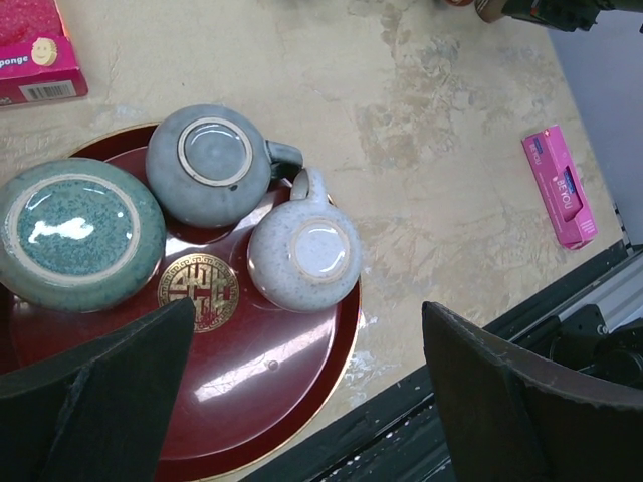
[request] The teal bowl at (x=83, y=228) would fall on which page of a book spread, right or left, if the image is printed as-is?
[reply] Left
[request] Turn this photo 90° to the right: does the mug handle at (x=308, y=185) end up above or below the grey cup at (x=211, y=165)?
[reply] Below
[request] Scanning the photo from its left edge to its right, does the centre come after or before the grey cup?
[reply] After
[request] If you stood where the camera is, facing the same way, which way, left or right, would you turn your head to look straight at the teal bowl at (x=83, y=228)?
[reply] Left
